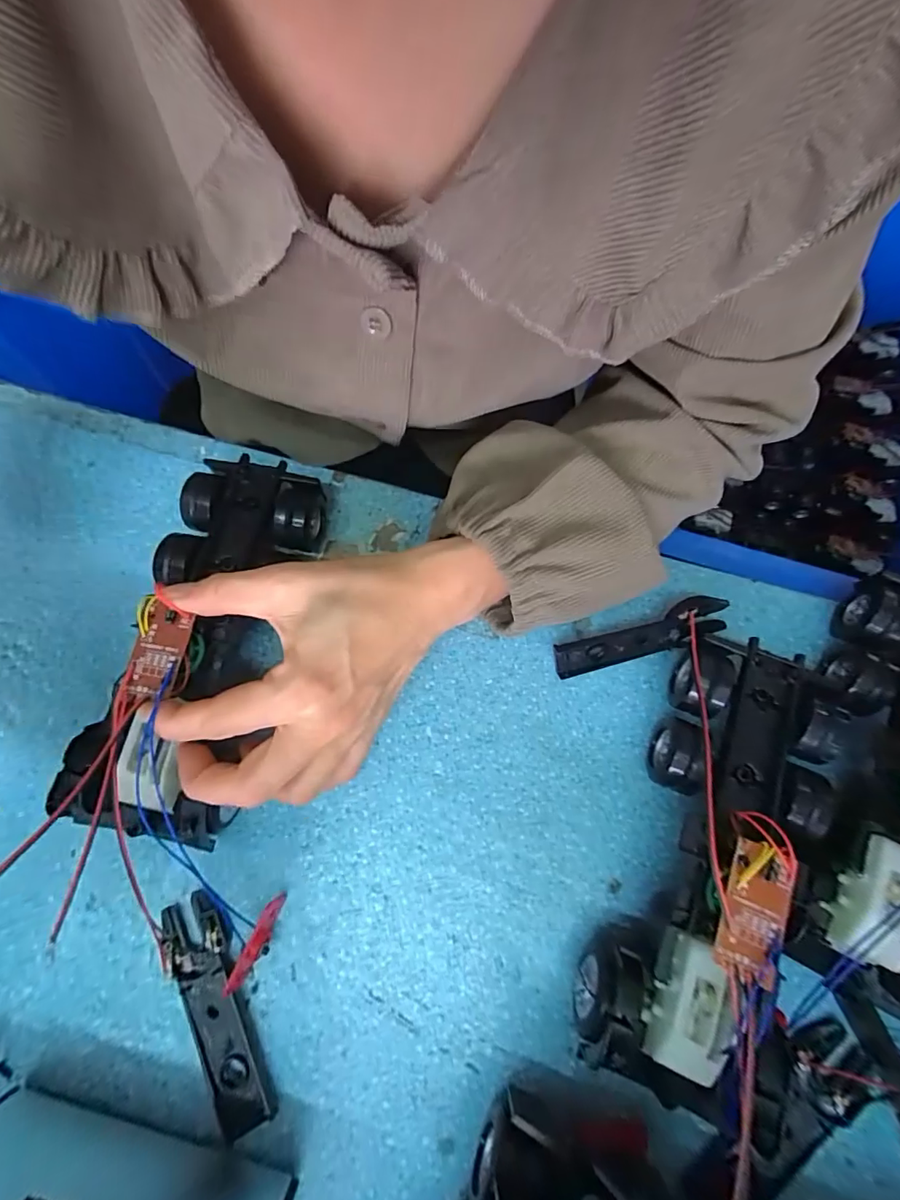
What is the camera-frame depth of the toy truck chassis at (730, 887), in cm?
21.1
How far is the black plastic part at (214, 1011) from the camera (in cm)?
21.4
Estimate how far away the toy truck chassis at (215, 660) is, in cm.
24.3
